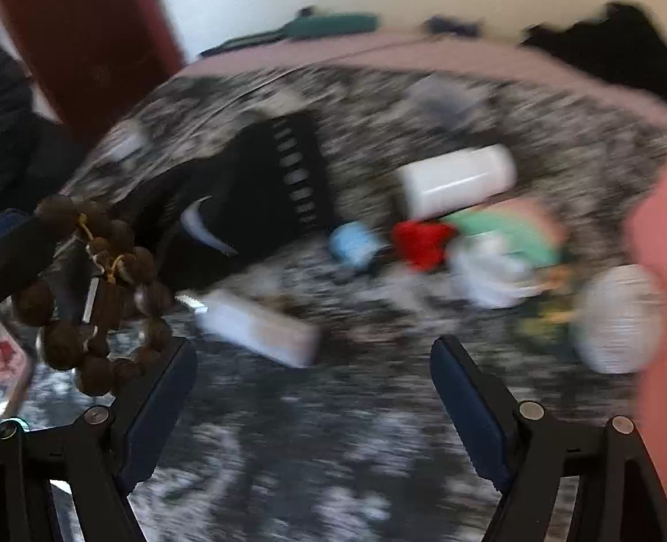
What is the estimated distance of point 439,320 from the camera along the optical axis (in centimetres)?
21.2

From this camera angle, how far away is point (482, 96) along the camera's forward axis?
321 millimetres

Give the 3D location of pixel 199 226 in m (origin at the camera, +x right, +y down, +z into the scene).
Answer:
(-0.087, -0.028, 0.215)

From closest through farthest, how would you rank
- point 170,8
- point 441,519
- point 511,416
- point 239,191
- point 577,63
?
point 511,416, point 441,519, point 239,191, point 577,63, point 170,8

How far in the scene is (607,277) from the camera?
0.16m

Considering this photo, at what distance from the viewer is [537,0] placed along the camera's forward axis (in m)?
0.36

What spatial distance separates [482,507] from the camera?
14.5cm

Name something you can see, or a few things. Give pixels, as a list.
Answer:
- bead string [99,295]

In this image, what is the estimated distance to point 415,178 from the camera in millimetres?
232

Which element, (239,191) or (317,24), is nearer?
(239,191)

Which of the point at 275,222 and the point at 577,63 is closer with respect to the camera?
the point at 275,222

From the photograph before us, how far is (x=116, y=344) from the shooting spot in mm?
228

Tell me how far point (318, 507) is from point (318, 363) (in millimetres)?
87

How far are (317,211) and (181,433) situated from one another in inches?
6.71

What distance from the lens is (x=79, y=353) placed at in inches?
4.42

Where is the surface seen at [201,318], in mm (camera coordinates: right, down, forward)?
(-92, 34, 232)

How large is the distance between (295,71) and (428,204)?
30.1 centimetres

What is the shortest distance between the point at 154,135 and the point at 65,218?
346 millimetres
